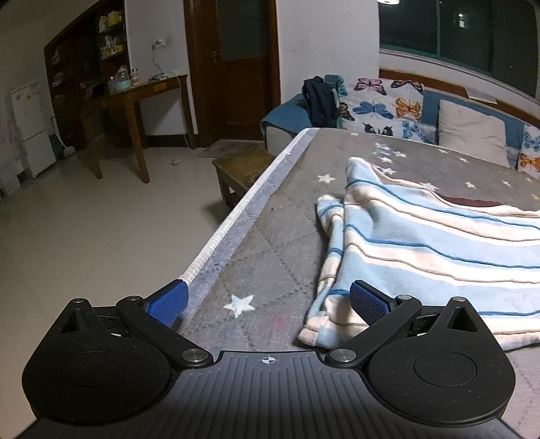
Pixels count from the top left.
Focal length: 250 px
The depth of the garment at (422,243) is 0.2m.
When the spot at pixel (443,65) and the counter at (270,243) are compared by distance to the camera, the closer is the counter at (270,243).
The spot at pixel (238,139) has a depth from the camera of 2.5m.
